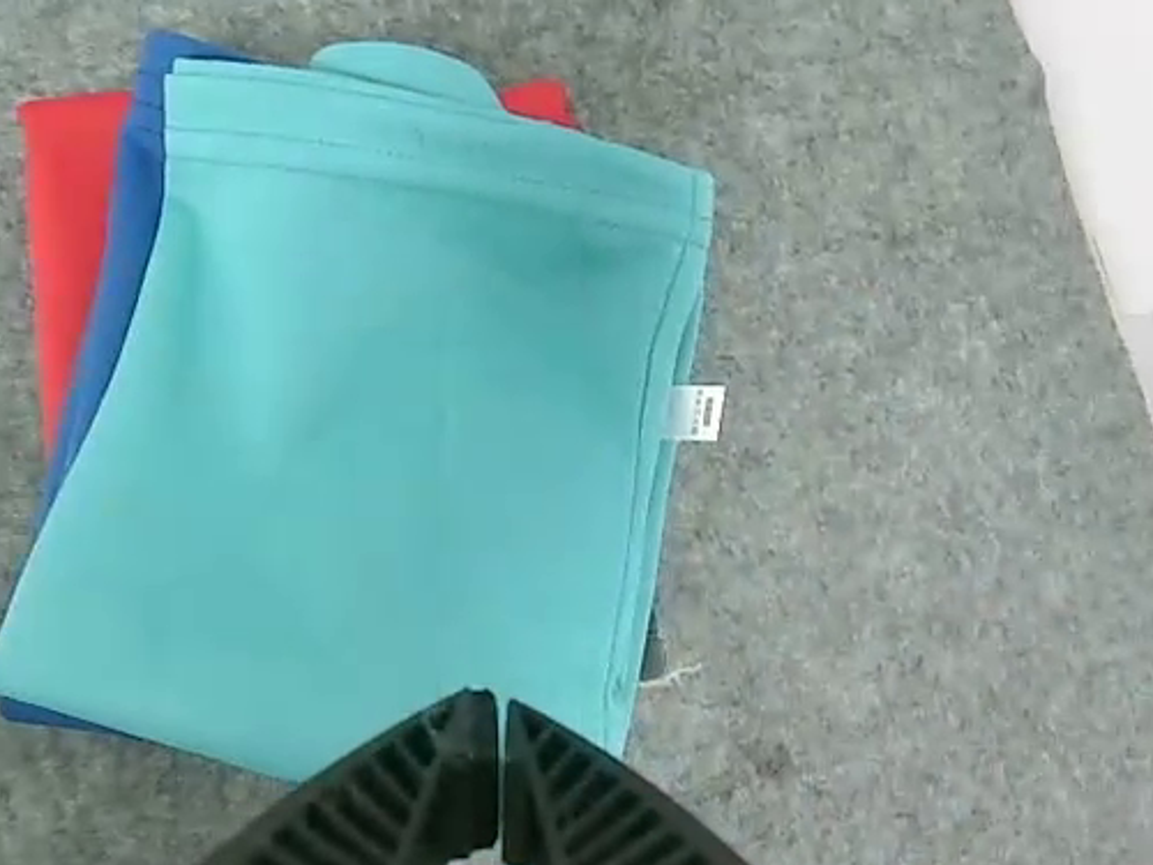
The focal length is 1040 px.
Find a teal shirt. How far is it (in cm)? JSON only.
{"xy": [365, 441], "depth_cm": 24.2}
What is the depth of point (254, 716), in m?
0.231
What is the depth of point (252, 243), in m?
0.245
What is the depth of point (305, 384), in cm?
24.4
